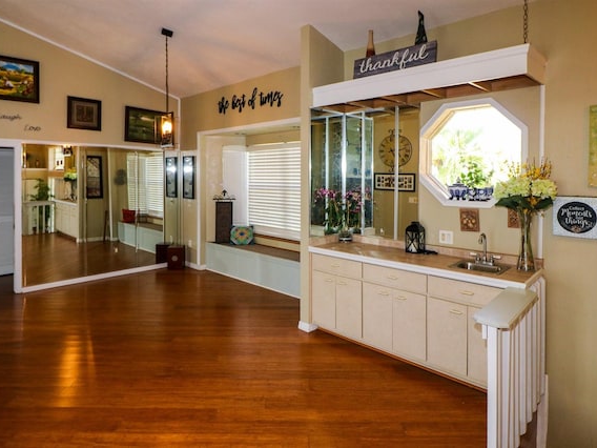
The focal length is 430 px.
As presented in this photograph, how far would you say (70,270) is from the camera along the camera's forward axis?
6.53 m

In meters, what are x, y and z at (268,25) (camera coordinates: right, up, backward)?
(-0.31, 2.04, -4.46)

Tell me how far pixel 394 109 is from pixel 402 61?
0.72 m

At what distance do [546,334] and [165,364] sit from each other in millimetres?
3048

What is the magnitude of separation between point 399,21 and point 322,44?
84 centimetres

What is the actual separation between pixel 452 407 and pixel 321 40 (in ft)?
11.5

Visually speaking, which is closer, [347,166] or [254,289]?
[347,166]

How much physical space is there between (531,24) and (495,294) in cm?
206

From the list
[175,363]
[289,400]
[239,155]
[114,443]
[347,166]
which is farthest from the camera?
[239,155]

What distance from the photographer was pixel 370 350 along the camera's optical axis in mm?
4008

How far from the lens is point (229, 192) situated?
725 cm

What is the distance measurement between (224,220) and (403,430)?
4.90 m

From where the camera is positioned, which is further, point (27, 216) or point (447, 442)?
point (27, 216)

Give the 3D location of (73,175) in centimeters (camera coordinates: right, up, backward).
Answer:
(-342, 74, -650)

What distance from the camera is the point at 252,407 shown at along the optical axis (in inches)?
119

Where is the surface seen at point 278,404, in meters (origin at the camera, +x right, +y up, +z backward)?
(-0.15, -1.27, -3.07)

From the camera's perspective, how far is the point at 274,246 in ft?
21.8

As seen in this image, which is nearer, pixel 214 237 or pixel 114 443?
pixel 114 443

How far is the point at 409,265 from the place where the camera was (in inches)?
141

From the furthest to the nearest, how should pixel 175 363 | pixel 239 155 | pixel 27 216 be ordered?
pixel 239 155
pixel 27 216
pixel 175 363

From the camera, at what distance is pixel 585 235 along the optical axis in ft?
10.2

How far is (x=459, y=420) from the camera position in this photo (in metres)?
2.91

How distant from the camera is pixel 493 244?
11.9ft
